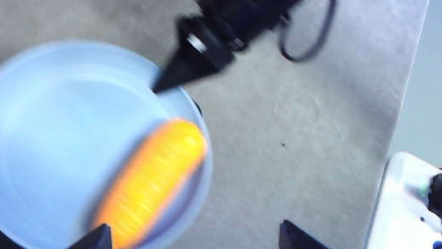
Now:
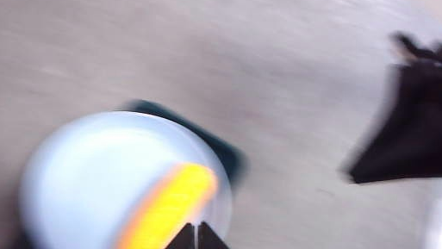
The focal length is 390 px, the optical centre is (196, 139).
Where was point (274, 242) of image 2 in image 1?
[228, 194]
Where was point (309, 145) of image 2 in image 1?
[265, 96]
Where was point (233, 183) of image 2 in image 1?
hidden
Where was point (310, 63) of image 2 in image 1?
hidden
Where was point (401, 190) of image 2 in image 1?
[353, 141]
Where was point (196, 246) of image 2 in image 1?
on the gripper
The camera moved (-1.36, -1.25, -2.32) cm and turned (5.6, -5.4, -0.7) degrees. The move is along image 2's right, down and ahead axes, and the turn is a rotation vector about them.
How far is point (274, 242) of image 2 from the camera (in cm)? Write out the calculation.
Match in image 1: (228, 194)
Lens distortion: small
With the camera's turn undone = (228, 194) rotated by (-5.6, 5.4, 0.7) degrees = (265, 235)
Disparity in x = 265 - 274 = -9 px, too small to triangulate
Depth by eye ~ 44.6 cm
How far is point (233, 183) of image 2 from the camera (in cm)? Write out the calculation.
Match in image 1: hidden, so can't triangulate
Depth by eye ~ 47.8 cm
